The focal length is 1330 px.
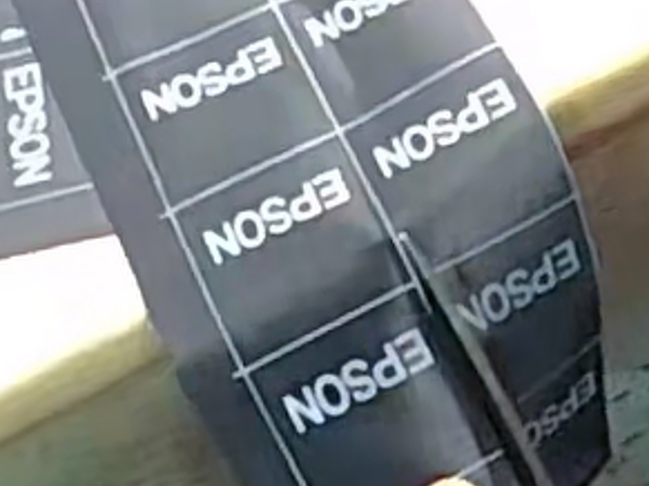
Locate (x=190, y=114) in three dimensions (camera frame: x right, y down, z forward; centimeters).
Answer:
(-2.9, -2.8, 30.3)

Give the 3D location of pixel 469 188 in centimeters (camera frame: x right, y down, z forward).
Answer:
(3.1, -1.2, 28.0)

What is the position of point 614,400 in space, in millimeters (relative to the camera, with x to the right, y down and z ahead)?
(131, 71, 589)

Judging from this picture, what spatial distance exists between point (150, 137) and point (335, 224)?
0.049 m

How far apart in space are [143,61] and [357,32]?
49 millimetres

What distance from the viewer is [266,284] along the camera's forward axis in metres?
0.282

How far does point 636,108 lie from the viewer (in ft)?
1.006

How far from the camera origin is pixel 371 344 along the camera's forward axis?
0.276 m

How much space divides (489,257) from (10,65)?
0.402ft

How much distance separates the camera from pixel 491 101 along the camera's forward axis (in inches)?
11.10

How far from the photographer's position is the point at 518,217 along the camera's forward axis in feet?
0.920

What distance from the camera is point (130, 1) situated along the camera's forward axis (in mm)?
321

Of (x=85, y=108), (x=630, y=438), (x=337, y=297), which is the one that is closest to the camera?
(x=337, y=297)

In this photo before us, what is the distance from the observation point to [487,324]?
281 millimetres

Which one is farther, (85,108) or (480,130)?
(85,108)

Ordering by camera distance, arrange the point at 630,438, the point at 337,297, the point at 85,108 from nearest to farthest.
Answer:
the point at 337,297
the point at 85,108
the point at 630,438

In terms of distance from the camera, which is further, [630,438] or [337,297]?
[630,438]

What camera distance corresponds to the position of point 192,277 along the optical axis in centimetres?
28.4

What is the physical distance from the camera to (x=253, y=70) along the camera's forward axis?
30.6cm

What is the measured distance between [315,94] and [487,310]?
6.2 cm

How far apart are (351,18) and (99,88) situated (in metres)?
0.059

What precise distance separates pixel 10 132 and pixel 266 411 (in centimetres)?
9.0

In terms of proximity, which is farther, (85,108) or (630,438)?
(630,438)
